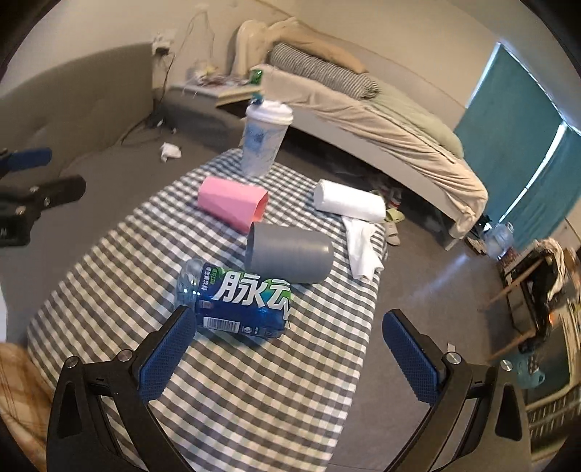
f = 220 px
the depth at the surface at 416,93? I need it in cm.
Roughly 195 centimeters
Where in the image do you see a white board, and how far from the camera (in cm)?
No white board in view
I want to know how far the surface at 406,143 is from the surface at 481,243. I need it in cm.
Roughly 161 centimeters
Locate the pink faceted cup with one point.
232,203
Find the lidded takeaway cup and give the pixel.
263,140
